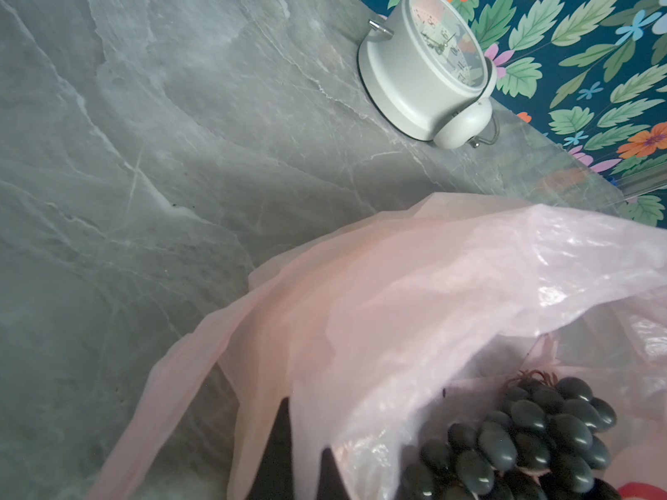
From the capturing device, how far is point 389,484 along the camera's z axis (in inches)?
6.03

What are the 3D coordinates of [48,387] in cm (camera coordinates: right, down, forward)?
(-10.9, 4.9, 9.4)

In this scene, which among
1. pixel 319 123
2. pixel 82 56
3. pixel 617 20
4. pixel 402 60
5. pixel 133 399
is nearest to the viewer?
pixel 133 399

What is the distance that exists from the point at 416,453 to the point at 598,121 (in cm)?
60.6

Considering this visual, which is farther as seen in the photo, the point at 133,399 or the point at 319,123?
the point at 319,123

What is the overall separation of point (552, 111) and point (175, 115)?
0.577 m

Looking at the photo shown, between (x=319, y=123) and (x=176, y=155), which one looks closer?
(x=176, y=155)

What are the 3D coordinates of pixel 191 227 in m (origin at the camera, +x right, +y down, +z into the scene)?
(-0.076, -0.011, 0.141)

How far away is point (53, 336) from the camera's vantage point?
9.9cm

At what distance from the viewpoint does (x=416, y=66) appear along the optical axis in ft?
0.771

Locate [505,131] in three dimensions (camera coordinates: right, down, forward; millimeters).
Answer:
(228, -150, 412)

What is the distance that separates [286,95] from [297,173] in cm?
6.1

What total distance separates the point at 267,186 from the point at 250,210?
21 mm

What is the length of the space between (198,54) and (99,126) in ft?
0.267

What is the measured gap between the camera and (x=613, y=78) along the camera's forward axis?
1.491ft

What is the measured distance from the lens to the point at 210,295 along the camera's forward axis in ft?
0.450

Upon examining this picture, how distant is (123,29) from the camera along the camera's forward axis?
0.151 m

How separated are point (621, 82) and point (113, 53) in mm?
632

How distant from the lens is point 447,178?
0.969 ft

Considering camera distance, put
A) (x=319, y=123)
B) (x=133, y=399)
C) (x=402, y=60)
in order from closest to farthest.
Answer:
(x=133, y=399)
(x=319, y=123)
(x=402, y=60)

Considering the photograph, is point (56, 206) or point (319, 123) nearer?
point (56, 206)

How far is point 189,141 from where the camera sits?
154 mm

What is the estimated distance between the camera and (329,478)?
6.4 cm
